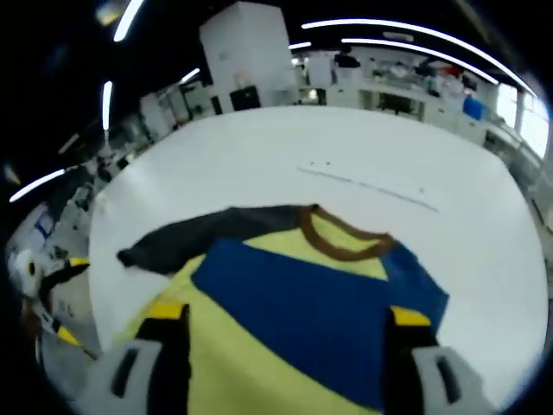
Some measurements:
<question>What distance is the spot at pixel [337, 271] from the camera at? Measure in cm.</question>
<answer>20.1 centimeters</answer>
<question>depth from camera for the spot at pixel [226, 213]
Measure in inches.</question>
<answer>12.3 inches</answer>
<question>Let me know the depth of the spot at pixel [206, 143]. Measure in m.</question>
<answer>0.675 meters</answer>
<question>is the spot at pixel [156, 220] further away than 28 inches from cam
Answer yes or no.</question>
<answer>no</answer>
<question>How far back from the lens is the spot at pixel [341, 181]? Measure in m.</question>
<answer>0.324 meters</answer>
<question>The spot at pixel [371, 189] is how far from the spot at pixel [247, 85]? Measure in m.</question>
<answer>2.605 meters</answer>
